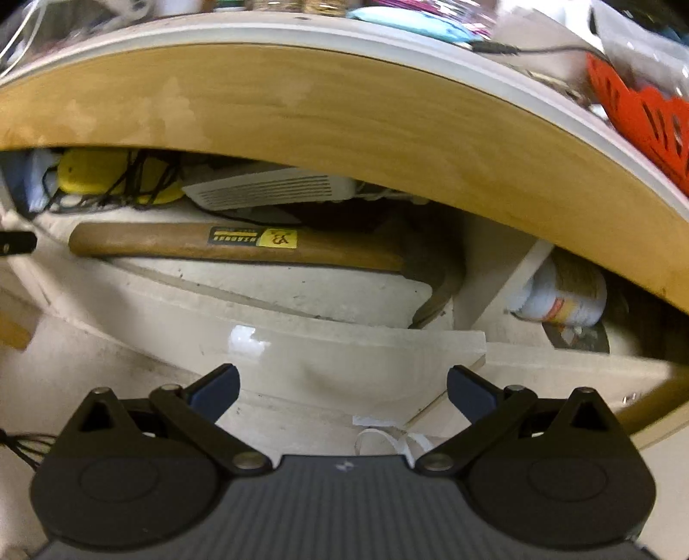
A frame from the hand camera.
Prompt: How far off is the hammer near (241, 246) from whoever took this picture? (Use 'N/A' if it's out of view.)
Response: 21.4 centimeters

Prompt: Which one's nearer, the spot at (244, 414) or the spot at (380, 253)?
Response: the spot at (380, 253)

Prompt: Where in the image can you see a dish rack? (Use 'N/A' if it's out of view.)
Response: N/A

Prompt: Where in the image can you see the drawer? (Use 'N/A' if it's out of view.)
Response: (302, 310)

